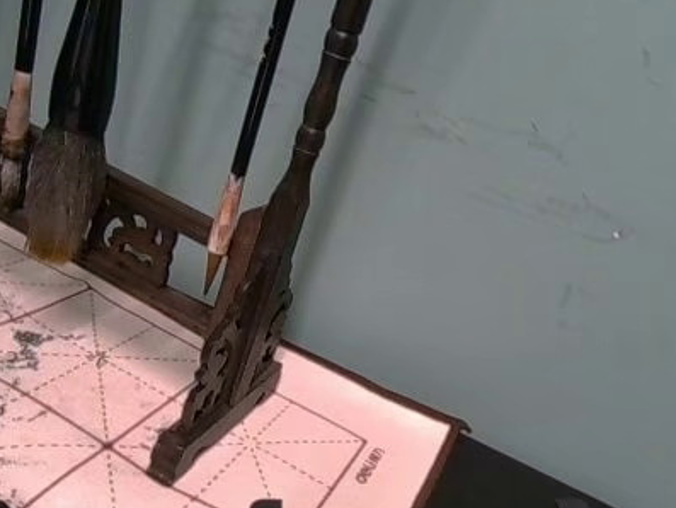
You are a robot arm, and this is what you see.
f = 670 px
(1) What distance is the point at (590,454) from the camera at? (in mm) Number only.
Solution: 402
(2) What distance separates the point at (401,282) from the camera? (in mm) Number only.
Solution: 420
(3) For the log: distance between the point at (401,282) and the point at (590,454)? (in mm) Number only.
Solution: 161
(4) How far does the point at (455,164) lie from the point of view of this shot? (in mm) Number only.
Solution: 391
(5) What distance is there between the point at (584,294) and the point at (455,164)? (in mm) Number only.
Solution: 107
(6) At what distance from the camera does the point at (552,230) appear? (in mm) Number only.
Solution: 381
